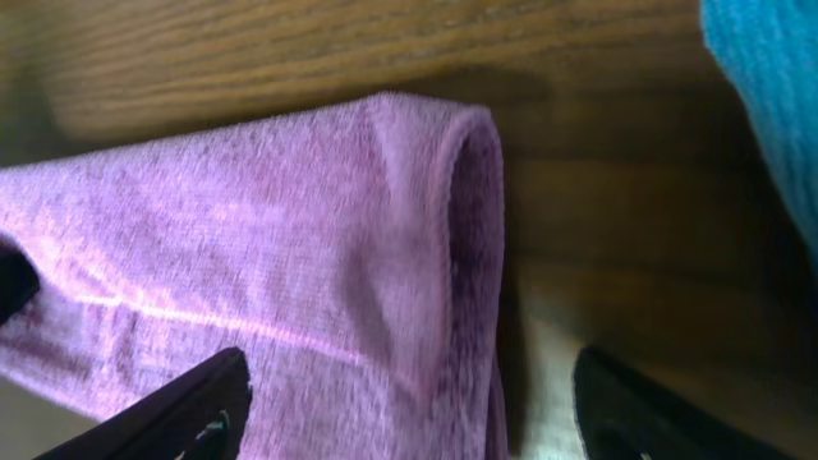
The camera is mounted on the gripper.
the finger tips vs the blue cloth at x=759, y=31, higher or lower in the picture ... lower
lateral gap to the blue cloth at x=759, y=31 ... 5.1cm to the right
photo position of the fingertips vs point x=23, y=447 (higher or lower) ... higher
